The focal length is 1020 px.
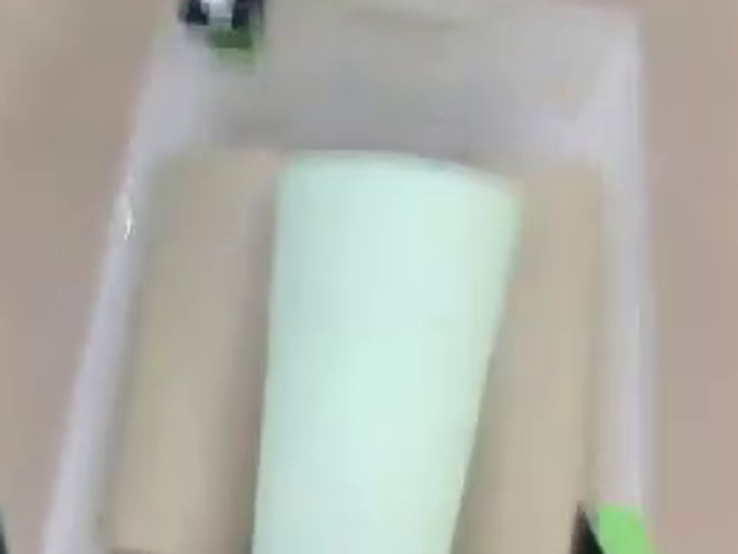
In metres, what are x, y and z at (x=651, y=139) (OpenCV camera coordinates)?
(0.150, -0.071, 0.526)

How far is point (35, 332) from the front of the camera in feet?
1.50

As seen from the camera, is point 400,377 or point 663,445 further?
point 663,445

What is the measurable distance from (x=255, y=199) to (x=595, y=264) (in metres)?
0.14

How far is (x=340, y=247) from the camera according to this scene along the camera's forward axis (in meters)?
0.32

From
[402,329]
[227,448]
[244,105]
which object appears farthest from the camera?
[244,105]

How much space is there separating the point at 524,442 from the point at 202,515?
0.391ft

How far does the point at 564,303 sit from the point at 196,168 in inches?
5.93

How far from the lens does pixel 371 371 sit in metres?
0.32

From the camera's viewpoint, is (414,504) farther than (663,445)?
No

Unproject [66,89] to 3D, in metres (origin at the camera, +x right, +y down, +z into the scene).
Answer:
(-0.159, -0.099, 0.518)

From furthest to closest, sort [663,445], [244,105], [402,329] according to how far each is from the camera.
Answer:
[244,105] → [663,445] → [402,329]

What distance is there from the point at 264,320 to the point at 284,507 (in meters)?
0.08

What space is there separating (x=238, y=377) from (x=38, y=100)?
0.761 ft

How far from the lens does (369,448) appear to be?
318mm

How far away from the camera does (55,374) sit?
0.45 m

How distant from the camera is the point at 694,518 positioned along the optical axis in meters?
0.44

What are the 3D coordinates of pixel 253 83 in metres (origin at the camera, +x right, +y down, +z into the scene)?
(-0.058, -0.098, 0.509)

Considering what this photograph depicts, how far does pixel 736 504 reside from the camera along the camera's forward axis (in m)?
0.44

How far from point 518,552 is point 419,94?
9.71 inches

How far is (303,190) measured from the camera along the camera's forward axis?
1.073 ft

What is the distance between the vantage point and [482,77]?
50.8cm

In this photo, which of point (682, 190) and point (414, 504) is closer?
point (414, 504)
